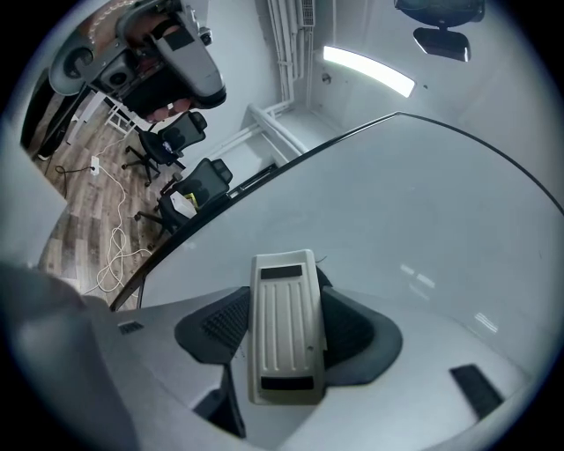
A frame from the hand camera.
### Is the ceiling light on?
Yes, it's lit.

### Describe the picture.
A fisheye view shows black gripper fingers holding a pale ridged object by a large glossy white panel, with office chairs, cables and another handheld device in the room behind.

### Tell me if the spot at (383, 240) is nearer to the camera than 80 millimeters. (Y/N)
N

### How much more distant than the white eraser at (283, 339) is the spot at (160, 215)? Roughly is fine.
Estimated 1163 millimeters.

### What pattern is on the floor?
Wood-plank pattern

### Could you check which is nearer to the camera, the spot at (297, 260) or the spot at (331, 198)?
The spot at (297, 260) is in front.

### Who's closer to the camera, the spot at (258, 238) or the spot at (313, 143)?
The spot at (258, 238) is in front.

